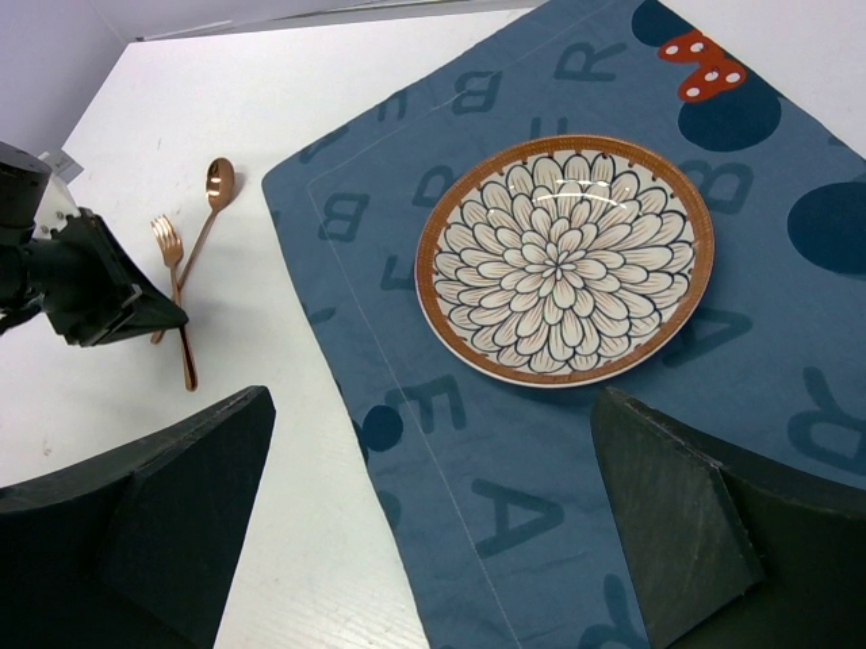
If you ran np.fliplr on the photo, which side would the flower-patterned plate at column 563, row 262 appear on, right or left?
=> left
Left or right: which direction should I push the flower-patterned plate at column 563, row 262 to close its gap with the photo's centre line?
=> left
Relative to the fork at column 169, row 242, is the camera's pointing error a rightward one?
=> yes
